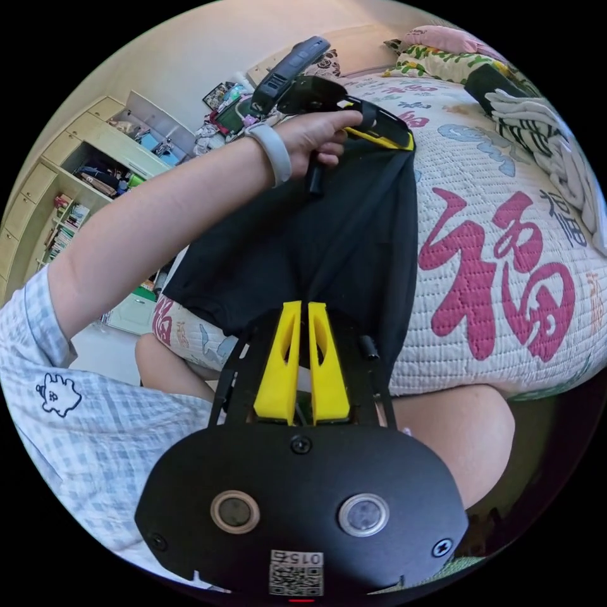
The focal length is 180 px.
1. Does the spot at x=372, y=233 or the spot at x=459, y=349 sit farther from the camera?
The spot at x=372, y=233
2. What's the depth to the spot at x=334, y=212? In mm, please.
Around 202 millimeters
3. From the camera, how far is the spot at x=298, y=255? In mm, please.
Around 216 millimeters
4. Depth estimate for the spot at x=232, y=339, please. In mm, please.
Around 273 millimeters
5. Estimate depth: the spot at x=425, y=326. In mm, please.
Around 134 millimeters
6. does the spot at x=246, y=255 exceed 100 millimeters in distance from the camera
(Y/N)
Y
